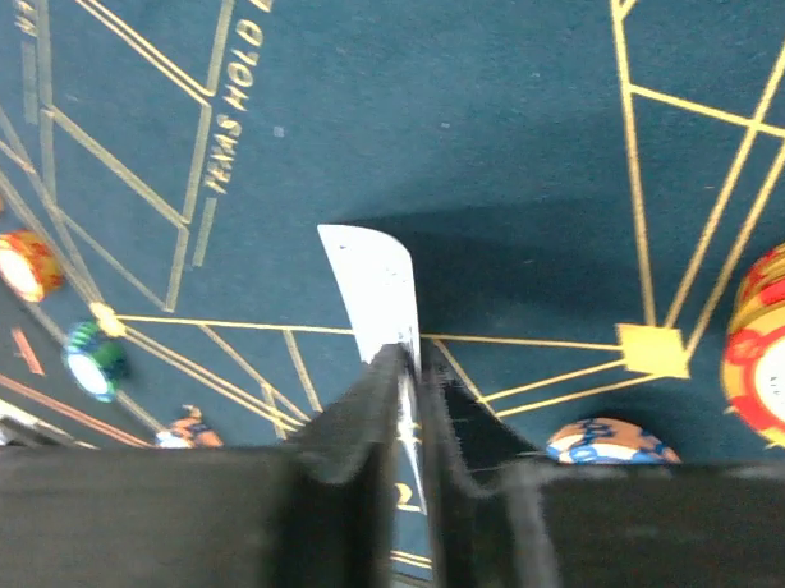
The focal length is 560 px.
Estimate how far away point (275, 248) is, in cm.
21.1
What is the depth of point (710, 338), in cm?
14.1
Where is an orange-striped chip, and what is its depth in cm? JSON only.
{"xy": [24, 261], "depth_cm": 30.6}
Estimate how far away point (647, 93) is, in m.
0.12
